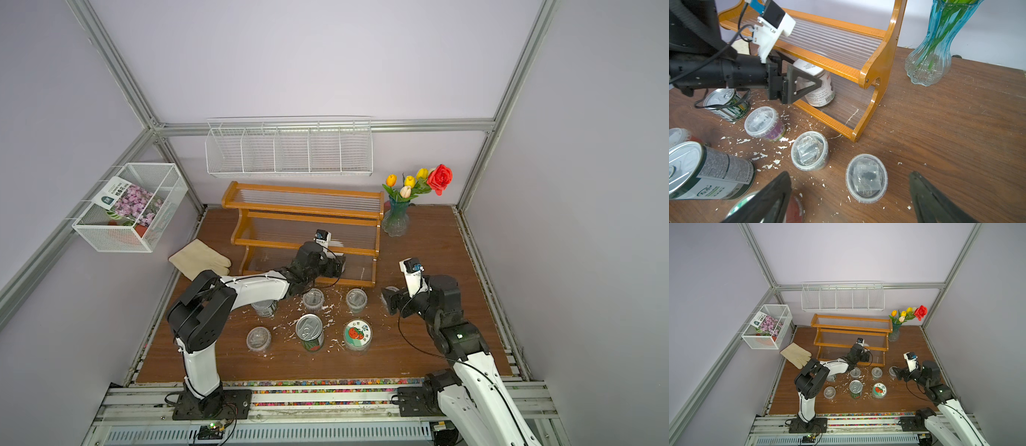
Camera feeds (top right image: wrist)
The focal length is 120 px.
[request] Is the white-lidded jar @ <821, 94> at a distance of less than 180 millimeters from the tips of the gripper fingers?
A: No
B: Yes
[reply] A
